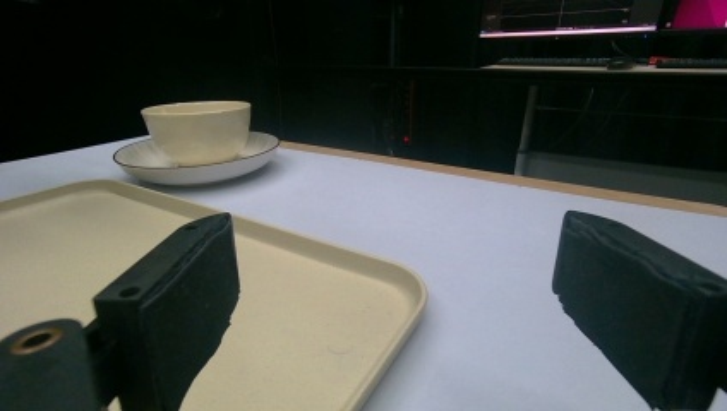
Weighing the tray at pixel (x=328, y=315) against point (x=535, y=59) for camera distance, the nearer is the tray at pixel (x=328, y=315).
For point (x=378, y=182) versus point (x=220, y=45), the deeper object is point (x=220, y=45).
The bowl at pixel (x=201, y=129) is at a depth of 0.39m.
